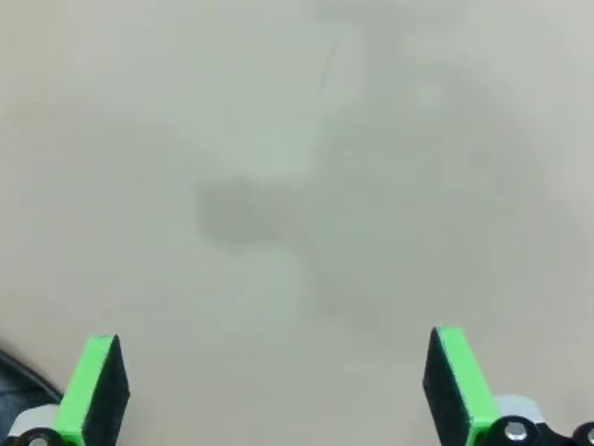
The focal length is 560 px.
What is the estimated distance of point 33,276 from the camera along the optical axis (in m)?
0.319

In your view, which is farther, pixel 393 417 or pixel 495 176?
pixel 393 417

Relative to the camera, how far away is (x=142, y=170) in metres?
0.308

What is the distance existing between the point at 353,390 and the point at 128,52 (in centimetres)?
23.5

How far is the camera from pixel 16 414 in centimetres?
30.0

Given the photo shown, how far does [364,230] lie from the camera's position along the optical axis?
1.025 ft

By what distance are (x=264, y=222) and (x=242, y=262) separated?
2.6 cm

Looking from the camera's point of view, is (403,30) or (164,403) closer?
(403,30)

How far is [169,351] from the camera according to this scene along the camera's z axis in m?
0.325

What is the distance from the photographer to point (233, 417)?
331 millimetres

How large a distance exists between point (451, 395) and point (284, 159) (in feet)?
0.687

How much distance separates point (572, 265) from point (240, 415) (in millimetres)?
220

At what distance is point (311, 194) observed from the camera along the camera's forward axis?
31.0cm

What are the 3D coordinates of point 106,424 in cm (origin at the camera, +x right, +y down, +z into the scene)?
(-4.1, 4.5, 11.5)

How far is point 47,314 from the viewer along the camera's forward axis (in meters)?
0.322

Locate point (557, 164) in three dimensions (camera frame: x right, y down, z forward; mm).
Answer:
(152, -32, 306)

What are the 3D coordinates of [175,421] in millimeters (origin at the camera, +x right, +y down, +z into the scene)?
(-74, 124, 332)

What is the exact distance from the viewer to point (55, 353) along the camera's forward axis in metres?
0.326

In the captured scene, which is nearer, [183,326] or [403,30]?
[403,30]

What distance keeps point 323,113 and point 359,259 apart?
0.083m

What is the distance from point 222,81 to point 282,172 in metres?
0.060
